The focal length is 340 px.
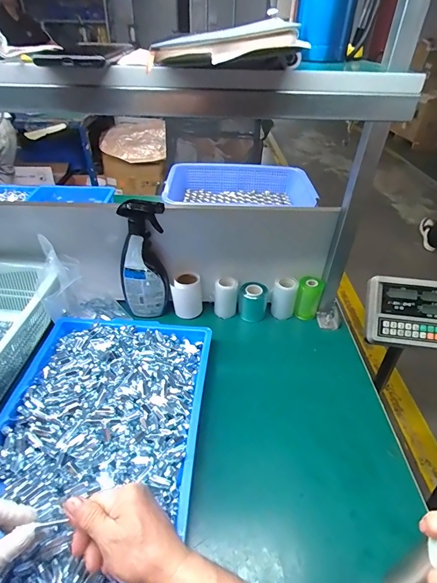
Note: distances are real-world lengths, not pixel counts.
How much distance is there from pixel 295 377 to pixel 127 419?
12.29 inches

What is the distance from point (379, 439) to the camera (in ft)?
1.717

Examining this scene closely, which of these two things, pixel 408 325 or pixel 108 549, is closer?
pixel 108 549

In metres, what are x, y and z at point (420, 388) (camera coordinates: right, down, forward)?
(0.927, 0.443, 1.566)

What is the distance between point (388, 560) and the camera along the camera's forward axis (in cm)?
40.1

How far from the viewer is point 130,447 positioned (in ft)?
1.541

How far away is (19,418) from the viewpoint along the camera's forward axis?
0.494 m

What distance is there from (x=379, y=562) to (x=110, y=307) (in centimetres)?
60.6

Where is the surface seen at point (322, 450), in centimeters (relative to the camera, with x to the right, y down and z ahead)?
(16.0, 24.5, 52.8)

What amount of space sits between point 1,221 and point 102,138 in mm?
2002

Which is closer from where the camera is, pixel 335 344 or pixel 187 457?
pixel 187 457

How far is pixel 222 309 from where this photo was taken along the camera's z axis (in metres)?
0.725

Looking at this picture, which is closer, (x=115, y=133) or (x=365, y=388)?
(x=365, y=388)

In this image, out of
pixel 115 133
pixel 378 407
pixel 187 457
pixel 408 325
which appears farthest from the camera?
pixel 115 133

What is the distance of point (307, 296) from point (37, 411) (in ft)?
1.711

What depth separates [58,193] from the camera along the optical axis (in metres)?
1.107

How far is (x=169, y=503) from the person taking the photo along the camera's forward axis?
1.394ft

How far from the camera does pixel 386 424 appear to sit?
54.3 cm

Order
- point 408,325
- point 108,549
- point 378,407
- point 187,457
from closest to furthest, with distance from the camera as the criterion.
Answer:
point 108,549 → point 187,457 → point 378,407 → point 408,325

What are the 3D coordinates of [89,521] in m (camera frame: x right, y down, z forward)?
(-0.128, 0.228, 0.339)

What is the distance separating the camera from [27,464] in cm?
46.3

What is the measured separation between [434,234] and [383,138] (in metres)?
2.197

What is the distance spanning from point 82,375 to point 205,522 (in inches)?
11.07
